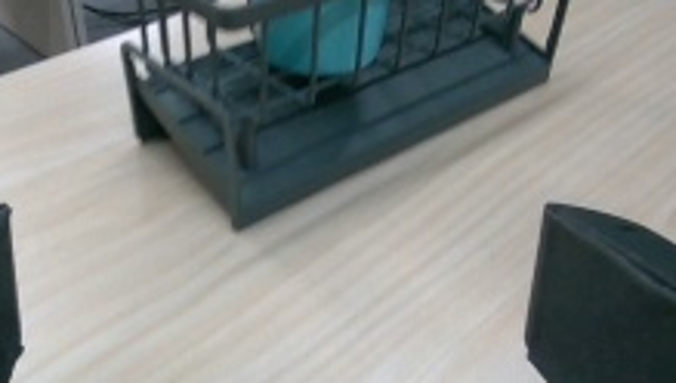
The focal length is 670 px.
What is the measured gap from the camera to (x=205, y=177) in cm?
31.4

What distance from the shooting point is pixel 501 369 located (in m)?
0.254

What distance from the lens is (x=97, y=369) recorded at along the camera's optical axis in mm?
235

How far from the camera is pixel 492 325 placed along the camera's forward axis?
27.1 centimetres

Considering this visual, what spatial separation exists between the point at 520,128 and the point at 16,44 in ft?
6.350

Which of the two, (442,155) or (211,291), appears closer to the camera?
(211,291)

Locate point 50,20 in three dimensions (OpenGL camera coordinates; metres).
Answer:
(-0.784, 0.472, -1.733)

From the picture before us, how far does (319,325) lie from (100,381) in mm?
85

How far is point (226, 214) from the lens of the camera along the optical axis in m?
0.309

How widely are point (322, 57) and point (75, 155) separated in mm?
140

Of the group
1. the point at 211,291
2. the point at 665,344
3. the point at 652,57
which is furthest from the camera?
the point at 652,57

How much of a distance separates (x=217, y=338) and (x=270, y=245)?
55mm

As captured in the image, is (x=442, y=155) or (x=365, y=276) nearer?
(x=365, y=276)

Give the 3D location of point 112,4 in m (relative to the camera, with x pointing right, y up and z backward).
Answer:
(-0.754, 0.630, -2.159)

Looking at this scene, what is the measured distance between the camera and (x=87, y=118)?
369 mm

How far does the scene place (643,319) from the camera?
3.31 inches

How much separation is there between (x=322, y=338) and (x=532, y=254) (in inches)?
4.06

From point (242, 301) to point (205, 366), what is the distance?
34 millimetres

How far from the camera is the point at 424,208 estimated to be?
32.4cm

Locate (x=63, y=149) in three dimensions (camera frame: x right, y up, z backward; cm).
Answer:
(-14.8, 2.3, -34.3)

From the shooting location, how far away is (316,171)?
12.47 inches

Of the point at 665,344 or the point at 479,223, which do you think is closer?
the point at 665,344

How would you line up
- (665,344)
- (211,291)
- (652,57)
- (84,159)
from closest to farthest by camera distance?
(665,344)
(211,291)
(84,159)
(652,57)
